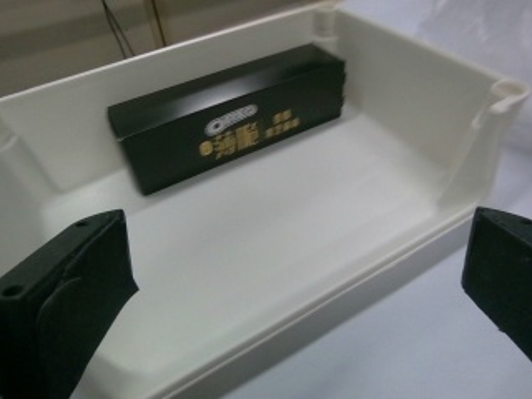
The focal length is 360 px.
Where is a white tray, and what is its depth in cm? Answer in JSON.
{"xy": [286, 228], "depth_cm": 24.8}
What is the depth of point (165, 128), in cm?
25.1
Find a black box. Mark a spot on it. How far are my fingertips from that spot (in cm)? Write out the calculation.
Where the fingertips would meet: pixel (291, 223), depth ≈ 11.4 cm
Black box: pixel (192, 127), depth ≈ 26.0 cm
Ahead = object depth − fingertip depth = 26.0 − 11.4 = 14.6 cm
Right of the fingertips ≈ -5.9 cm
Down from the fingertips ≈ -6.0 cm
Straight-line distance = √(ahead² + right² + down²) = √(14.6² + (-5.9)² + (-6.0)²) = 16.9 cm
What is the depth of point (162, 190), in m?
0.283
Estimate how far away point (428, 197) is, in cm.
25.5
